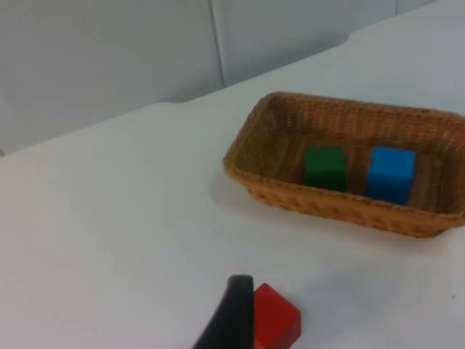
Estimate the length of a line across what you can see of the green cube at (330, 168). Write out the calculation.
Physical span ≈ 5.0 cm
Endpoints: (304, 168), (346, 168)
Apparent span = 346 - 304 = 42 px
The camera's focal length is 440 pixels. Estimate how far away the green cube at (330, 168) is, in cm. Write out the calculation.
Depth = focal length * physical span / apparent span = 440 * 5.0 / 42 = 52.4 cm
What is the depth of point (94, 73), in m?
0.71
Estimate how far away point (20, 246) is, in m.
0.59
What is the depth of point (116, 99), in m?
0.76
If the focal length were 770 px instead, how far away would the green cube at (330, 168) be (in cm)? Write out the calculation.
Depth = focal length * physical span / apparent span = 770 * 5.0 / 42 = 91.7 cm
